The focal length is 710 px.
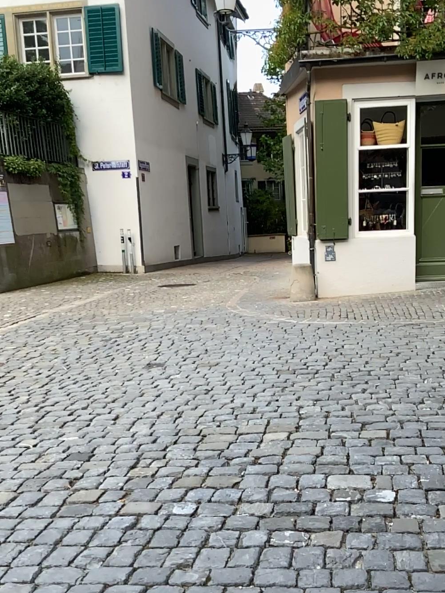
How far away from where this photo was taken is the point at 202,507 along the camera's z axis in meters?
3.09

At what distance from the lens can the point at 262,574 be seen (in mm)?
2471

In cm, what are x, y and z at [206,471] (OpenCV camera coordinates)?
(-8, 87, 352)

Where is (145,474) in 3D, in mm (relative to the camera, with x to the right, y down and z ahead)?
(-387, 895, 3545)

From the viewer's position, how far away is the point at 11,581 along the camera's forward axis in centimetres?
259

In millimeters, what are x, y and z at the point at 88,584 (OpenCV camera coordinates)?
(-480, 1033, 2509)

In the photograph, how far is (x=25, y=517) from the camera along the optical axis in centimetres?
315

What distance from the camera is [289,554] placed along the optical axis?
2601 millimetres

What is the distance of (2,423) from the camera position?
467 cm

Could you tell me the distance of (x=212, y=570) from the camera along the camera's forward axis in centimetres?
253

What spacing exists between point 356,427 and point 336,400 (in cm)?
54

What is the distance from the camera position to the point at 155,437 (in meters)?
4.09

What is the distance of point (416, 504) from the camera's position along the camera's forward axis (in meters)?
2.93
